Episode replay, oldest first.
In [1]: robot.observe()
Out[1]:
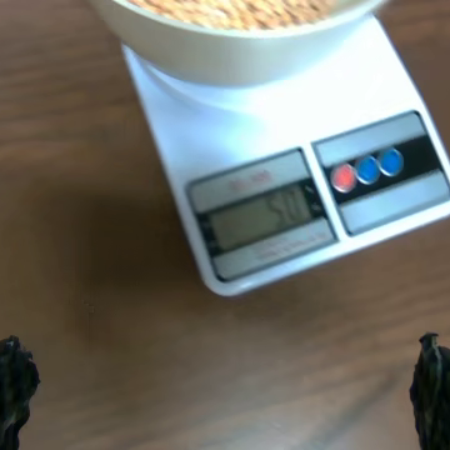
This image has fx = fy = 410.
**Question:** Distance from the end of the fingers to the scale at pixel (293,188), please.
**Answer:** About 140 mm.

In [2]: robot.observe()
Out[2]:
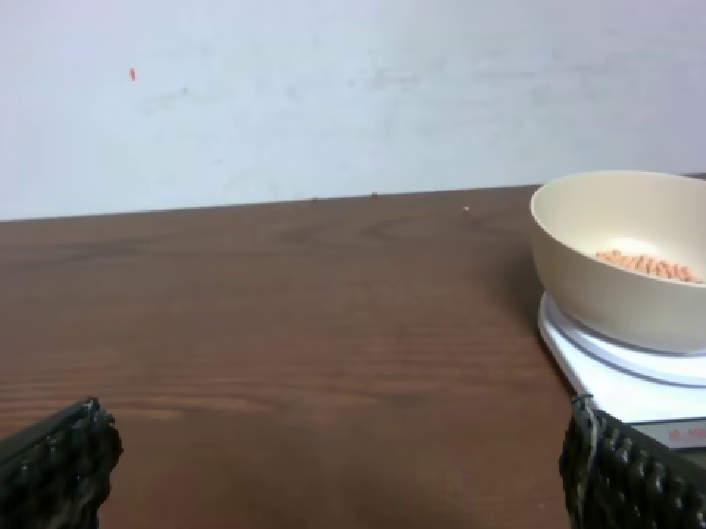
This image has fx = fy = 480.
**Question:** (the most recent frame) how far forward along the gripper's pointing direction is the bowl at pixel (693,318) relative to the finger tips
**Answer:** About 144 mm.

